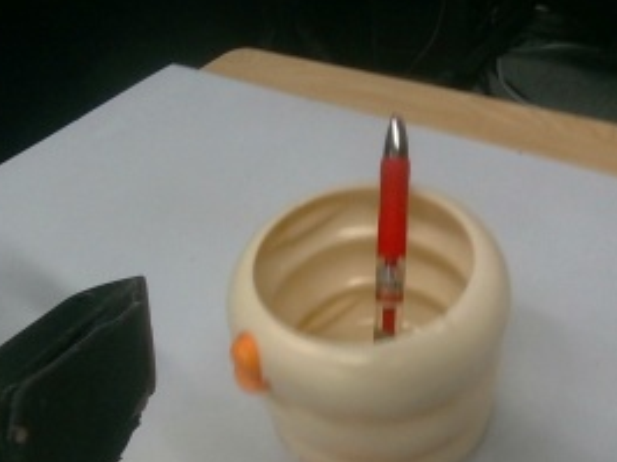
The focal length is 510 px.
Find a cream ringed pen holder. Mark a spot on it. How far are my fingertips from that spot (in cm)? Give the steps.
Where the fingertips would meet: pixel (385, 298), depth ~ 11.2 cm
Cream ringed pen holder: pixel (381, 405), depth ~ 15.7 cm
Forward = object depth - fingertip depth = 15.7 - 11.2 = 4.5 cm
Right of the fingertips ~ 0.3 cm
Down from the fingertips ~ 3.6 cm
Straight-line distance = sqrt(forward**2 + right**2 + down**2) = sqrt(4.5**2 + 0.3**2 + 3.6**2) = 5.8 cm
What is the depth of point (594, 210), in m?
0.318
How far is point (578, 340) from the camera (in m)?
0.256
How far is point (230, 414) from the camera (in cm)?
25.1
